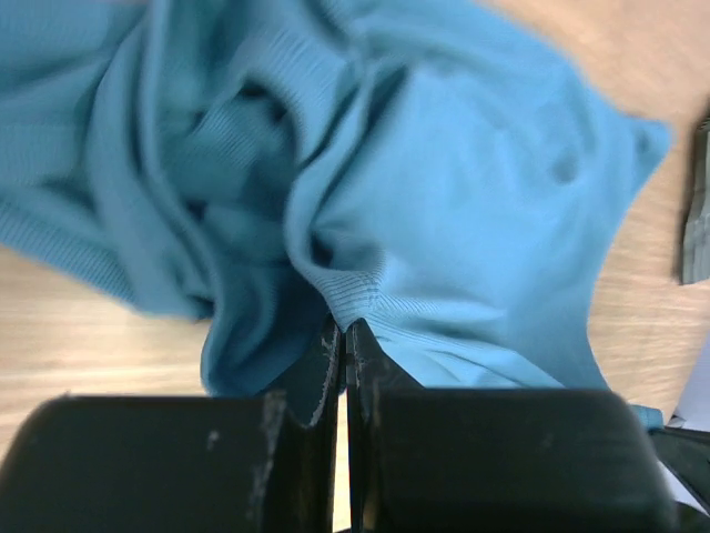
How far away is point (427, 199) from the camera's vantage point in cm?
26.2

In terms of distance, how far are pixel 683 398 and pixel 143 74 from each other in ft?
2.736

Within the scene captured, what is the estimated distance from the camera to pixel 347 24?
20.5 cm

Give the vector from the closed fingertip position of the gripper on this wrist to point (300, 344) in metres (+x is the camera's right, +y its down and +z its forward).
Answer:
(-0.023, 0.017, 0.056)

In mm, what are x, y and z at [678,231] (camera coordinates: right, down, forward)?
(353, -41, 471)

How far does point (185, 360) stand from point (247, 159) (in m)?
0.100

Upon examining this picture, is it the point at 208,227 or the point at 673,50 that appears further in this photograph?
the point at 673,50

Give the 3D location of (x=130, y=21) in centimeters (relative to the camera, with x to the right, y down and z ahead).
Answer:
(-8.7, -9.5, 16.6)

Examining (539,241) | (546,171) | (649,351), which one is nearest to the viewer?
(546,171)

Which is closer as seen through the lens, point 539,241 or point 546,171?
point 546,171

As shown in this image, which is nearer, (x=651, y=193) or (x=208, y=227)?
(x=208, y=227)

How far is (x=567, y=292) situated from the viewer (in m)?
0.370

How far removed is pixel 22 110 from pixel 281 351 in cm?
13.5

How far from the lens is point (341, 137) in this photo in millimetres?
212

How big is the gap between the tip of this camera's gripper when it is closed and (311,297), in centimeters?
6.4

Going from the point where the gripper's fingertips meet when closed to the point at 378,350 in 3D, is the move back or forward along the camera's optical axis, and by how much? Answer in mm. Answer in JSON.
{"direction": "back", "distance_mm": 42}

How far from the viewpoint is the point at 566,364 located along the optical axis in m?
0.359

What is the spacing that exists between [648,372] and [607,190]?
12.81 inches

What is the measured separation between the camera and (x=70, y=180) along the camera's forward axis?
171 mm

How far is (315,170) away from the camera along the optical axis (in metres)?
0.208

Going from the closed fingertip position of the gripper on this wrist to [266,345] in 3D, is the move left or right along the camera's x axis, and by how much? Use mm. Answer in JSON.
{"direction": "left", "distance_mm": 39}

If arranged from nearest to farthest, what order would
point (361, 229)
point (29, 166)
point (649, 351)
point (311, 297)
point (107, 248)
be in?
point (29, 166)
point (107, 248)
point (311, 297)
point (361, 229)
point (649, 351)

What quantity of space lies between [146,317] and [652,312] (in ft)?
1.765

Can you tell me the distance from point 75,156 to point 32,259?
0.140 ft

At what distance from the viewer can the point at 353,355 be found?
0.106 m

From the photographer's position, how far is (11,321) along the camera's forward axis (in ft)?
0.543

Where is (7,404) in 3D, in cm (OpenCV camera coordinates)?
(-14.0, 5.5, 17.3)
